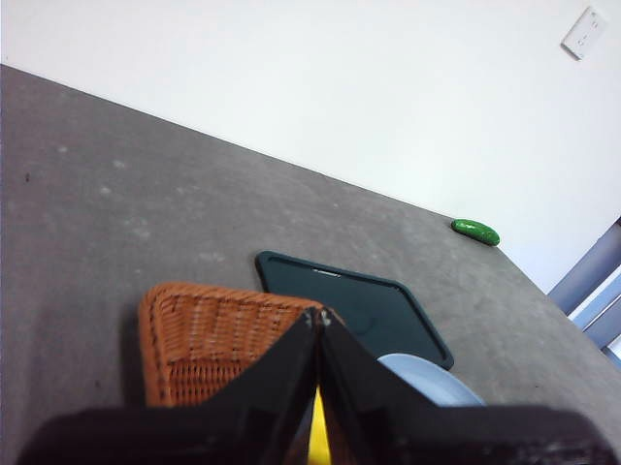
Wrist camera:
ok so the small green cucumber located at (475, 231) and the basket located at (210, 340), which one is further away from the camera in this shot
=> The small green cucumber.
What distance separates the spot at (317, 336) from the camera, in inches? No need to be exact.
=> 4 in.
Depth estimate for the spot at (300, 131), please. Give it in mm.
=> 859 mm.
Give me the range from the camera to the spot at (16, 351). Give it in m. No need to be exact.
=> 0.31 m.
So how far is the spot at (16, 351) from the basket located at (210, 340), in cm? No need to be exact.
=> 14 cm.
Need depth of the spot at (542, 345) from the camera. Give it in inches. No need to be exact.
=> 32 in.
